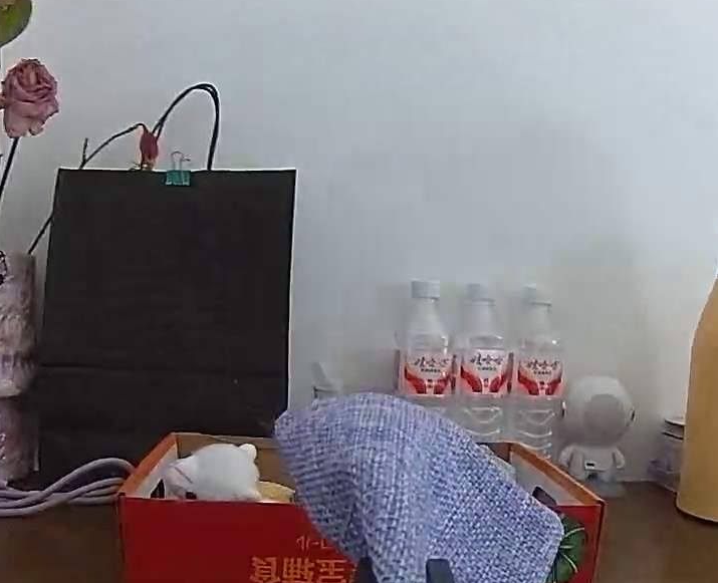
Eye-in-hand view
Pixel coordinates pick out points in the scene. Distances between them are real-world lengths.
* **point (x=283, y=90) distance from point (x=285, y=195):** 17.7 centimeters
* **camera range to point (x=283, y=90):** 82.6 centimeters
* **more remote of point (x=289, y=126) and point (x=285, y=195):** point (x=289, y=126)
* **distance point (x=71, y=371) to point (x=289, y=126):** 35.3 centimeters
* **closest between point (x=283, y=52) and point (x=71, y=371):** point (x=71, y=371)
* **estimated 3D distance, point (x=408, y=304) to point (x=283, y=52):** 32.1 centimeters
